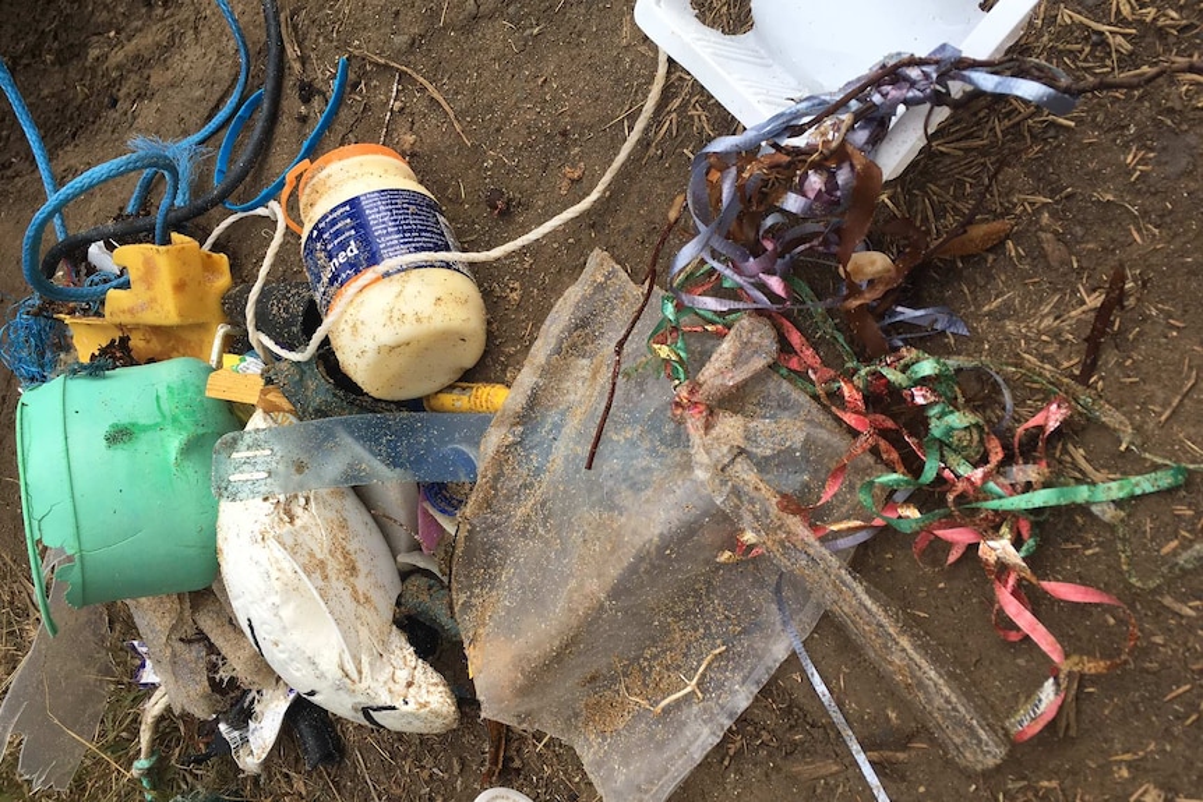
* **length of the plastic bottle:** 12 cm
* **the white plastic debris at 327,604 overall length:** 17 cm
* **gripper opening for the plastic bottle:** 7 cm
* **the green plastic bucket at 123,479 est. width:** 11 cm
* **the green plastic bucket at 123,479 z distance from camera:** 56 cm
* **width of the yellow plastic fragment at 161,303:** 7 cm
* **est. distance the white plastic debris at 327,604 to the yellow plastic fragment at 161,303:** 20 cm
